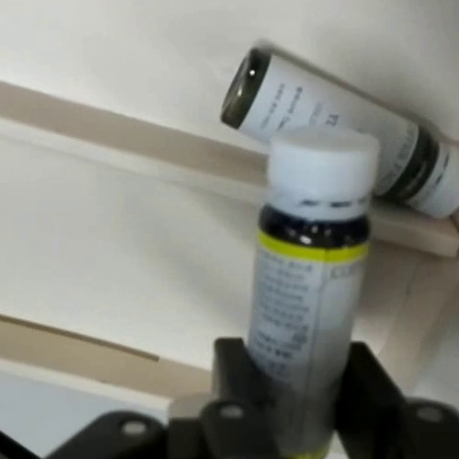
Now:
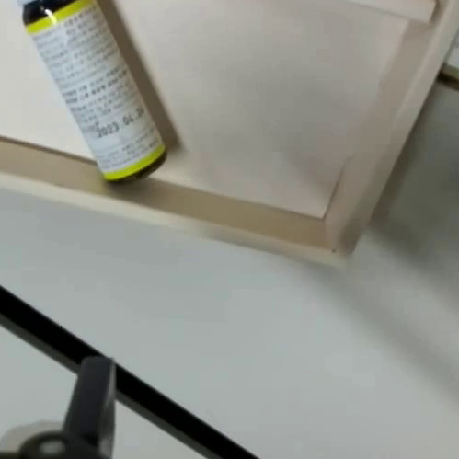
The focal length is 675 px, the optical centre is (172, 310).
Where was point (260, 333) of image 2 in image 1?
out of view
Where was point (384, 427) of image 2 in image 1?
out of view
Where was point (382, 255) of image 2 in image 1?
hidden
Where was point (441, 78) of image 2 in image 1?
out of view
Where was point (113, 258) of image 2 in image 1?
hidden
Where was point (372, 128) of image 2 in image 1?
[400, 334]
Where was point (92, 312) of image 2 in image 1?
out of view
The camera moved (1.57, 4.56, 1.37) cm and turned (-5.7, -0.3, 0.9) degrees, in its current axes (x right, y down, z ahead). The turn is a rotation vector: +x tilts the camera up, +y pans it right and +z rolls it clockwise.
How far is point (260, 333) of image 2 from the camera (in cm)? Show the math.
In image 1: out of view, so can't triangulate
Estimated depth ≈ 30.0 cm
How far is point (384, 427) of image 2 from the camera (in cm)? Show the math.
In image 1: out of view, so can't triangulate
Estimated depth ≈ 32.8 cm
